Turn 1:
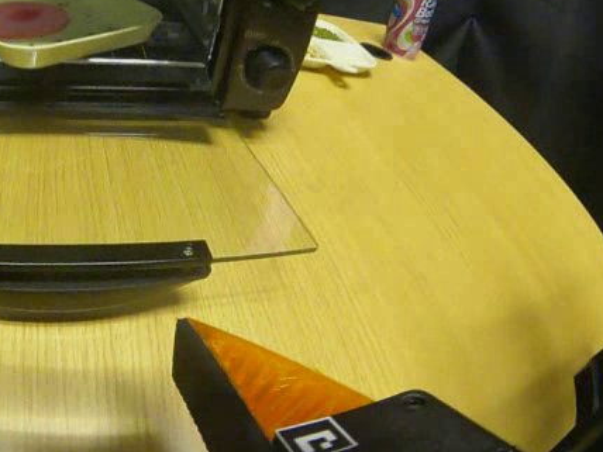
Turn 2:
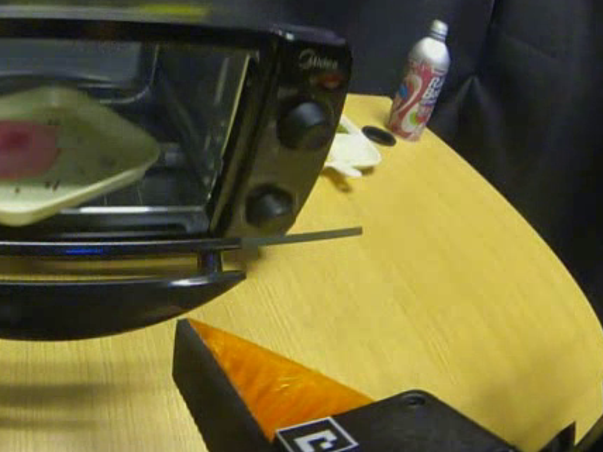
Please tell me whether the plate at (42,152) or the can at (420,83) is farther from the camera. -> the can
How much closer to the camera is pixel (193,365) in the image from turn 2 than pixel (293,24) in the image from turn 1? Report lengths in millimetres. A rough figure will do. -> 139 mm
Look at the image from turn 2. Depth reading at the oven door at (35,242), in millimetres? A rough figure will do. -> about 234 mm
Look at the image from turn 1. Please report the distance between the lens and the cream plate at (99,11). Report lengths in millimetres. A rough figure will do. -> about 264 mm
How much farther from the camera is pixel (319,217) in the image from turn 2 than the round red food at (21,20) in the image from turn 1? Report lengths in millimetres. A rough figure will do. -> 167 mm
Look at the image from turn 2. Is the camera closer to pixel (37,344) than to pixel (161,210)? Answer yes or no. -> yes
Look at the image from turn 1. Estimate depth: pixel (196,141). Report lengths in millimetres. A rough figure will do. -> about 303 mm
